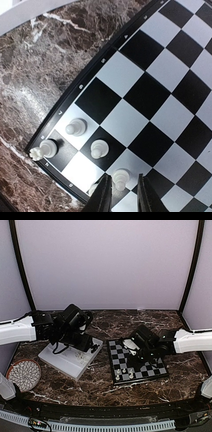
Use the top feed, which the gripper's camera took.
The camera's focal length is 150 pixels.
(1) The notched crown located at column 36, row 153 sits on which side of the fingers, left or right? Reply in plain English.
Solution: To center on the notched crown located at column 36, row 153, the arm must translate left.
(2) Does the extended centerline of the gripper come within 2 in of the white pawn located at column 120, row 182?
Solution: yes
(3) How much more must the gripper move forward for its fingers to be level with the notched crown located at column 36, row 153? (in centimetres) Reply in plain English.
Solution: Looking down the gripper's axis, the fingertips are behind the notched crown located at column 36, row 153 by 1.7 cm.
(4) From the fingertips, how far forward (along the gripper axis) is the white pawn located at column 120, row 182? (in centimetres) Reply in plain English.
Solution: The white pawn located at column 120, row 182 lies ahead of the gripper tips, along the gripper axis, by 2.0 cm.
